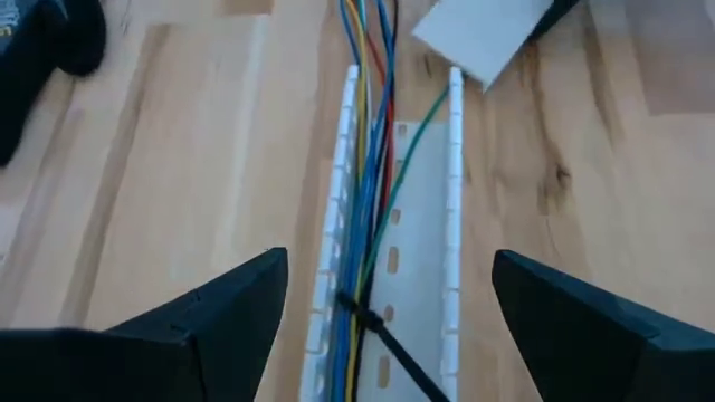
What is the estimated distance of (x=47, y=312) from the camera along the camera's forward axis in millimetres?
197

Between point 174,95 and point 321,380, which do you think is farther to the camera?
point 174,95

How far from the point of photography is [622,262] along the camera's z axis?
6.77 inches

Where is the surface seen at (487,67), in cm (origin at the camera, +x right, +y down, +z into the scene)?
(6.9, -7.4, 19.5)

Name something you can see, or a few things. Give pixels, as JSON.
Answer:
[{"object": "white slotted channel", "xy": [454, 223]}, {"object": "cables", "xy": [366, 168]}, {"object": "thin black tie", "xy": [404, 359]}]

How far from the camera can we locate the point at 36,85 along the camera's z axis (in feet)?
0.80

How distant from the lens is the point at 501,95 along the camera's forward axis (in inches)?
8.19

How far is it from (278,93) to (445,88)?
0.10 meters

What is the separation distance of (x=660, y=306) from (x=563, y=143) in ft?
0.29

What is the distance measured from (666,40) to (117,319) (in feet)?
1.13

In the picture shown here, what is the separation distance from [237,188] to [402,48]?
5.27 inches

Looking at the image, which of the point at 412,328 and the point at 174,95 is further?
the point at 174,95

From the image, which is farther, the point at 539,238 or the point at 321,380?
the point at 539,238

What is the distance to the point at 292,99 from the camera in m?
0.23

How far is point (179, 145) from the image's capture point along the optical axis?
0.732 ft

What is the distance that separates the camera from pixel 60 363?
0.04 m

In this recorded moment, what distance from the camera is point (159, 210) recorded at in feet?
0.69

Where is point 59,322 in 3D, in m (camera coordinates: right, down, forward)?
(-0.163, 0.064, 0.194)
